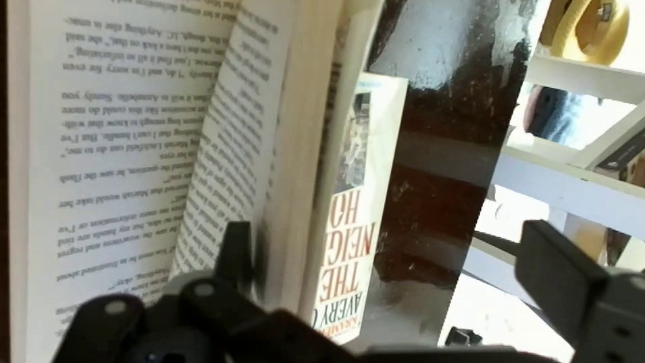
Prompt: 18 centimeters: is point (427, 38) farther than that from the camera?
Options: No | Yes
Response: Yes

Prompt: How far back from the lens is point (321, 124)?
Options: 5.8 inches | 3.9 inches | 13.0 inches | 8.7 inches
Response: 5.8 inches

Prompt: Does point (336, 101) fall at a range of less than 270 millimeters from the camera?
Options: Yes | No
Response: Yes

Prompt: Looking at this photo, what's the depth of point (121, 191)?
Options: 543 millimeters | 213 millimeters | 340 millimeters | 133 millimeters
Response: 213 millimeters

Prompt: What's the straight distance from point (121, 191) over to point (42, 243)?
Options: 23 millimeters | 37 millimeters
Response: 37 millimeters

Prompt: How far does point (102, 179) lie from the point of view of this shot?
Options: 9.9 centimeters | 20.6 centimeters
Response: 20.6 centimeters

